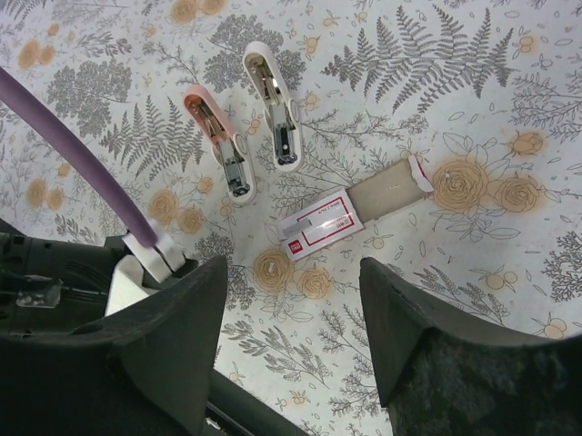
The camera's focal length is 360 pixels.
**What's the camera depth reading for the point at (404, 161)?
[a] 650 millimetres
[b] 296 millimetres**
b

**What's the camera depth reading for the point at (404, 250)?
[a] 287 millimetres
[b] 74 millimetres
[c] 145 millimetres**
a

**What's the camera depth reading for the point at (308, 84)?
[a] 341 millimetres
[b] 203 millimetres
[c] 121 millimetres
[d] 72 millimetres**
a

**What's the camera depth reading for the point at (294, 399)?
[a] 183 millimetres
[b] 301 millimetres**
b

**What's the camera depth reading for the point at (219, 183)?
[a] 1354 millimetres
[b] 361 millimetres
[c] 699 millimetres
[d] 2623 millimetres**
b

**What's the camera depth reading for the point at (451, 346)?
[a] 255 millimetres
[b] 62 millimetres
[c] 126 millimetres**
b

